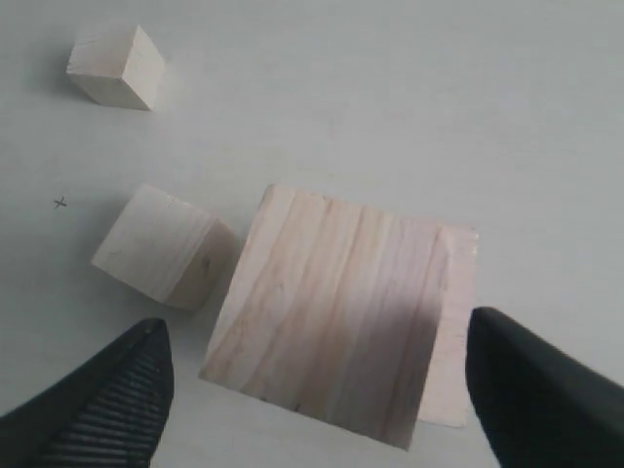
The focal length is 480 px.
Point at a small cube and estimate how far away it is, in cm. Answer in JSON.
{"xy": [115, 65], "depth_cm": 29.2}
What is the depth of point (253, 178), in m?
0.303
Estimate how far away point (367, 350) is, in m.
0.133
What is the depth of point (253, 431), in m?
0.261
